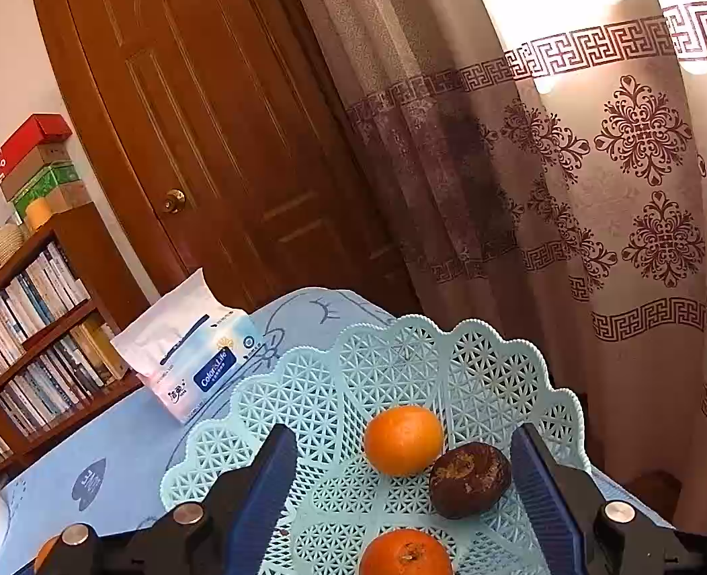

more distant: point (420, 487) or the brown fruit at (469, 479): point (420, 487)
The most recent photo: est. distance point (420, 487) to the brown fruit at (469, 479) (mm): 41
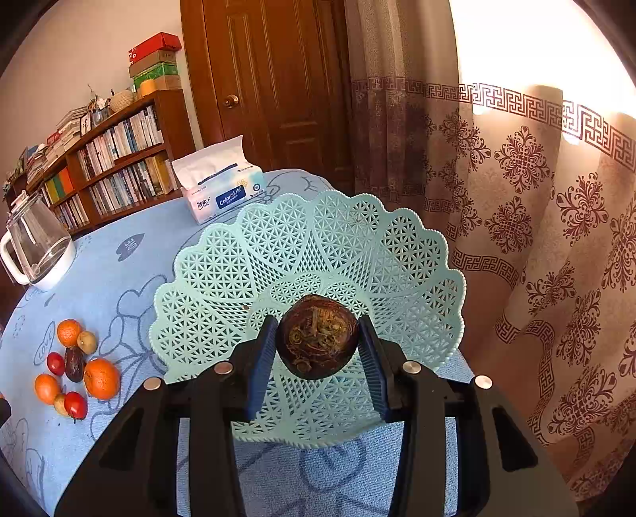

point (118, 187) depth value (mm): 1009
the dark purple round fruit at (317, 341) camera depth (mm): 103
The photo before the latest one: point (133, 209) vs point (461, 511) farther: point (133, 209)
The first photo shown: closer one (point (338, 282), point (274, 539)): point (274, 539)
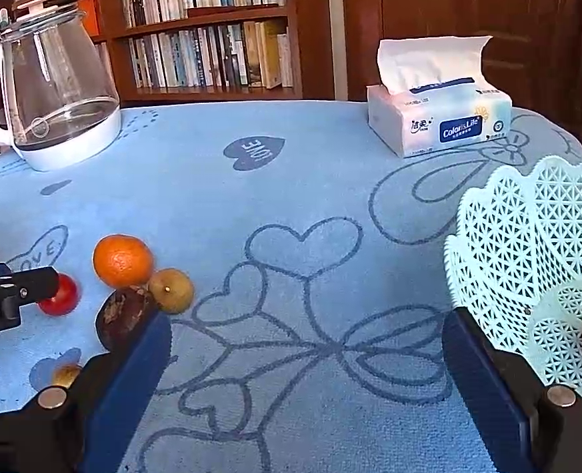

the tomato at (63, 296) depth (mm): 221
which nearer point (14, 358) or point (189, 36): point (14, 358)
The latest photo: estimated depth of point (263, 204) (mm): 314
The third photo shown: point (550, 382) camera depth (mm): 157
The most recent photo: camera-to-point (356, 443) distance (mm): 157
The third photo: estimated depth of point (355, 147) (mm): 385
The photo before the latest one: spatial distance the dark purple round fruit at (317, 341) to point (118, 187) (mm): 1508
